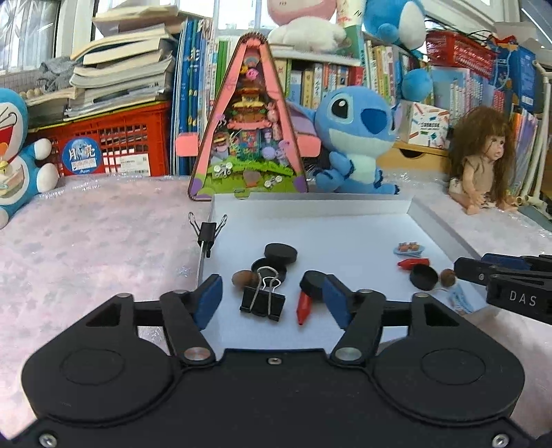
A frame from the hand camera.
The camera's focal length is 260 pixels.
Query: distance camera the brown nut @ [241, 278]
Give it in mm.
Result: 218 millimeters
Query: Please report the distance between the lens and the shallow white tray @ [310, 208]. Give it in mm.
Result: 346 millimeters
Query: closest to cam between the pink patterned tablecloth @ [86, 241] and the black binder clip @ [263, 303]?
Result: The black binder clip
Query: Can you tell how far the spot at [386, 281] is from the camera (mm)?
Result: 244 millimeters
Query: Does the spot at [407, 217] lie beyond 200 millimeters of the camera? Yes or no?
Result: Yes
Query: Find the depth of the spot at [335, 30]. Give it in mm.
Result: 439 millimeters
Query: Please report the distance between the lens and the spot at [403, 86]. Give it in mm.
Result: 473 millimeters
